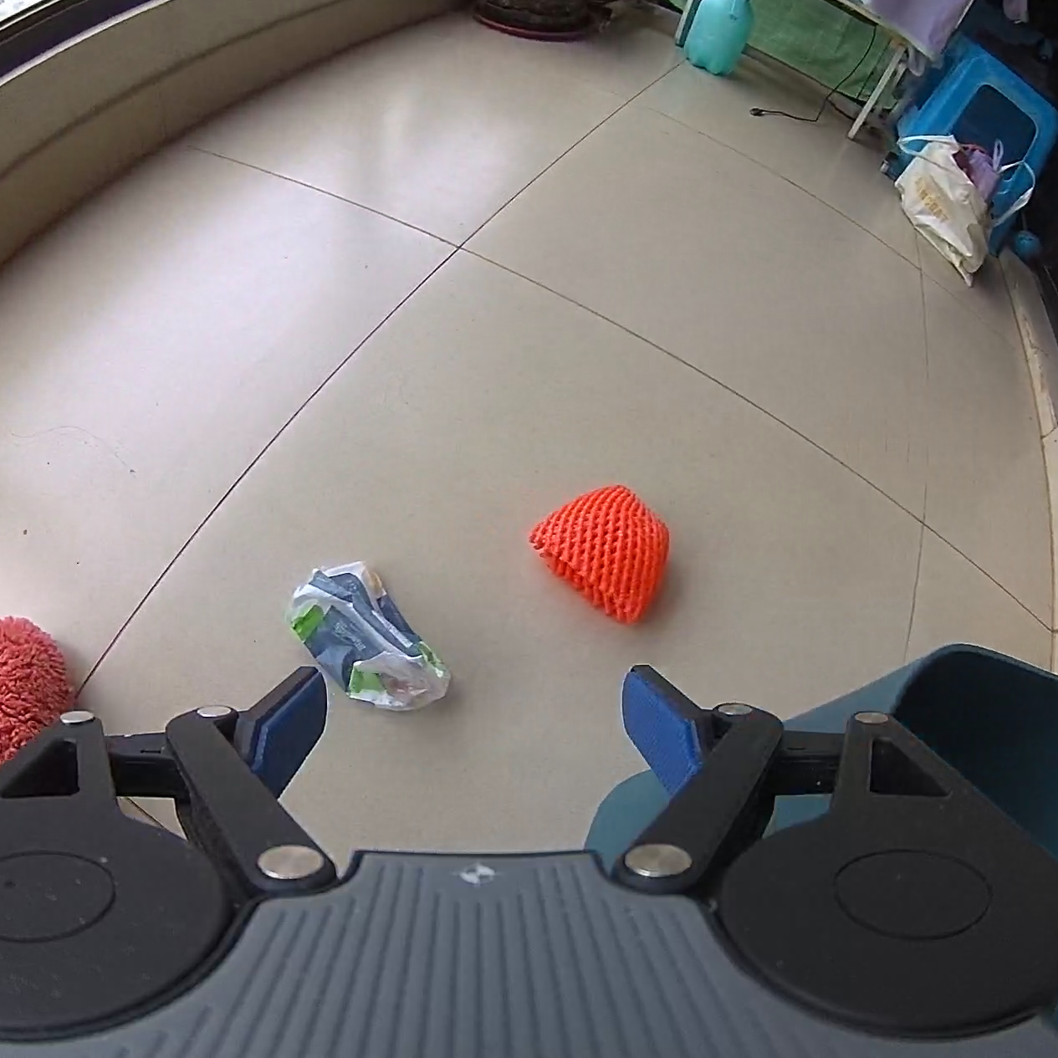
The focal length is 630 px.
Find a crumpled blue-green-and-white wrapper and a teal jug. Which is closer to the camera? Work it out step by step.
Crumpled blue-green-and-white wrapper: pixel (364, 640), depth: about 39.0 cm
Teal jug: pixel (717, 30), depth: about 96.1 cm
Comparison: 39.0 < 96.1
Closer: crumpled blue-green-and-white wrapper
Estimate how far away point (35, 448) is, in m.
0.454
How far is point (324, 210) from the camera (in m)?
0.628
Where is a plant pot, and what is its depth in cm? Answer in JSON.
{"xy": [531, 3], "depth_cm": 91.1}
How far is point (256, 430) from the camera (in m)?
0.494
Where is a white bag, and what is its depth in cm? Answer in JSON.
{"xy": [941, 196], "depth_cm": 80.0}
